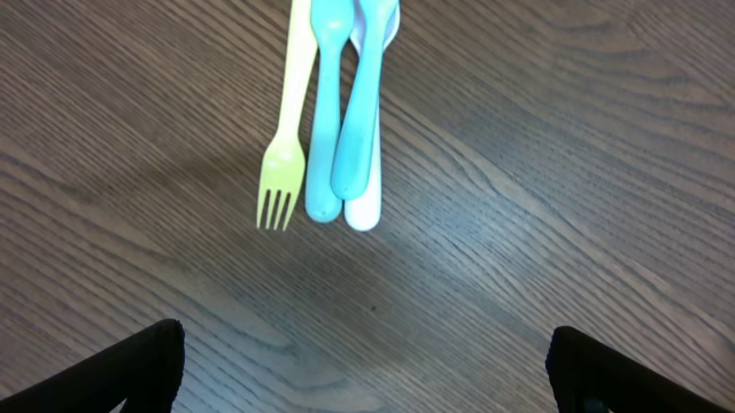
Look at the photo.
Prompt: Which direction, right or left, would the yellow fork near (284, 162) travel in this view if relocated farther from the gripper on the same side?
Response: left

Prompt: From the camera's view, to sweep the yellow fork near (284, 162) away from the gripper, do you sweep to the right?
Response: no

